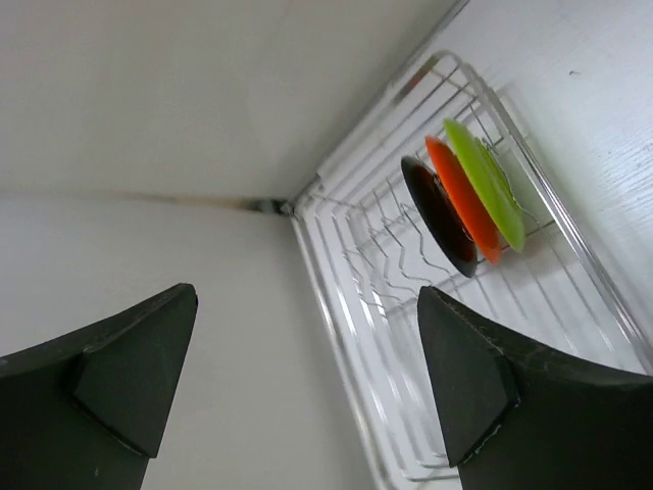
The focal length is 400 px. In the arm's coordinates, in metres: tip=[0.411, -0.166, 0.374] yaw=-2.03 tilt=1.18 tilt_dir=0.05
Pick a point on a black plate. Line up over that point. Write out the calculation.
Black plate: at (438, 214)
Where the gripper would land: (603, 279)
Offset right in the picture ≈ -0.098 m
Offset up in the picture ≈ 0.061 m
Picture right, in the arm's axes = (cos(yaw), sin(yaw)) = (cos(-2.03), sin(-2.03)) = (-0.443, -0.896)
Picture up, in the arm's axes = (-sin(yaw), cos(yaw)) = (0.896, -0.443)
Move = offset right × picture right + offset up × picture up = -0.098 × (-0.443, -0.896) + 0.061 × (0.896, -0.443) = (0.098, 0.061) m
New position = tip + move = (0.411, -0.166) + (0.098, 0.061) = (0.509, -0.105) m
Distance to move = √(0.098² + 0.061²) = 0.115 m
Lined up to begin with (within 0.02 m)? 0.115 ≥ 0.02, so no
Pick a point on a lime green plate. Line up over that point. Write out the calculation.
Lime green plate: at (485, 179)
Where the gripper would land: (603, 279)
Offset right in the picture ≈ -0.048 m
Offset up in the picture ≈ 0.086 m
Picture right, in the arm's axes = (cos(yaw), sin(yaw)) = (cos(-2.03), sin(-2.03)) = (-0.443, -0.896)
Picture up, in the arm's axes = (-sin(yaw), cos(yaw)) = (0.896, -0.443)
Move = offset right × picture right + offset up × picture up = -0.048 × (-0.443, -0.896) + 0.086 × (0.896, -0.443) = (0.098, 0.005) m
New position = tip + move = (0.411, -0.166) + (0.098, 0.005) = (0.509, -0.161) m
Distance to move = √(0.098² + 0.005²) = 0.098 m
Lined up to begin with (within 0.02 m)? 0.098 ≥ 0.02, so no
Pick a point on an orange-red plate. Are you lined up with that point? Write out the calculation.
Orange-red plate: at (465, 199)
Where the gripper would land: (603, 279)
Offset right in the picture ≈ -0.064 m
Offset up in the picture ≈ 0.070 m
Picture right, in the arm's axes = (cos(yaw), sin(yaw)) = (cos(-2.03), sin(-2.03)) = (-0.443, -0.896)
Picture up, in the arm's axes = (-sin(yaw), cos(yaw)) = (0.896, -0.443)
Move = offset right × picture right + offset up × picture up = -0.064 × (-0.443, -0.896) + 0.070 × (0.896, -0.443) = (0.091, 0.026) m
New position = tip + move = (0.411, -0.166) + (0.091, 0.026) = (0.502, -0.140) m
Distance to move = √(0.091² + 0.026²) = 0.095 m
Lined up (within 0.02 m)? 0.095 ≥ 0.02, so no
